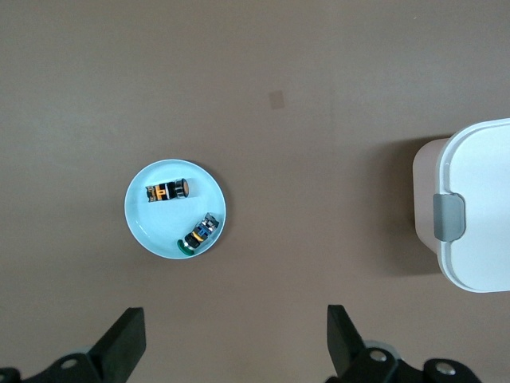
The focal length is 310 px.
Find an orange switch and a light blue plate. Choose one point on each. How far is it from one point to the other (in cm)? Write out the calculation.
Orange switch: pixel (166, 191), depth ≈ 53.3 cm
Light blue plate: pixel (147, 224), depth ≈ 58.1 cm
Difference across the image ≈ 8.1 cm
Depth difference = 58.1 - 53.3 = 4.8 cm
Straight-line distance = √(difference across the image² + depth difference²) = √(8.1² + 4.8²) = 9.4 cm
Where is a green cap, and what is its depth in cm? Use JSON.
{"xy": [198, 234], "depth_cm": 54.6}
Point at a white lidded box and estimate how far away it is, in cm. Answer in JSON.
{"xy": [478, 207], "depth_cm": 40.4}
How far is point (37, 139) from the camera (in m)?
0.56
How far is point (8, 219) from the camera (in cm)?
59.0
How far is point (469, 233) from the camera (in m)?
0.41
